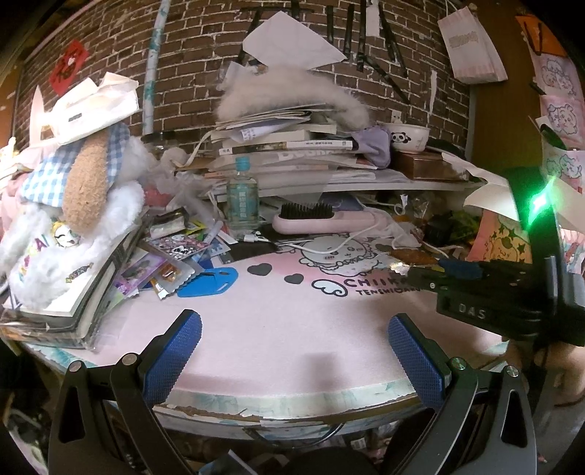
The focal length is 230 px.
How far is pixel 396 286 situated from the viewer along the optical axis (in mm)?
245

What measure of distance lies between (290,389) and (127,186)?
0.280m

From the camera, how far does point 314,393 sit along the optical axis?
134 millimetres

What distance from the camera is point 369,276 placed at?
26.2cm

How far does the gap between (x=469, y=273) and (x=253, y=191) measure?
1.034 ft

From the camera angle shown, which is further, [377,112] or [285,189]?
[377,112]

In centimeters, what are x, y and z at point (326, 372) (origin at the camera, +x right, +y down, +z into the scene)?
(2.6, 9.3, 15.1)

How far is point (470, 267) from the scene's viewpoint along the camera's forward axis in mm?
180

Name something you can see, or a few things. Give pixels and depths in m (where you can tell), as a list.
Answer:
- small bottle [242,199]: 0.341 m
- plush dog [73,212]
- pink hairbrush [322,219]: 0.338 m
- mat [293,329]: 0.187 m
- blue tag [208,281]: 0.232 m
- panda bowl [406,137]: 0.381 m

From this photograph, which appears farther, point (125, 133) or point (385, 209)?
point (385, 209)

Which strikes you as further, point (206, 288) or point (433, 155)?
point (433, 155)

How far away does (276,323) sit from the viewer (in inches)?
7.58

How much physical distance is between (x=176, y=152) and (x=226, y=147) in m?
0.136

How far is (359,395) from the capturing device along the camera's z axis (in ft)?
0.433

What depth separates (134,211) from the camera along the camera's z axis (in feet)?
0.709

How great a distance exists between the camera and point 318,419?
0.393 ft

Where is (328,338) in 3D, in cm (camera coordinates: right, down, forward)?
(3.1, 7.6, 18.0)

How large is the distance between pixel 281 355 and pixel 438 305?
12.5cm
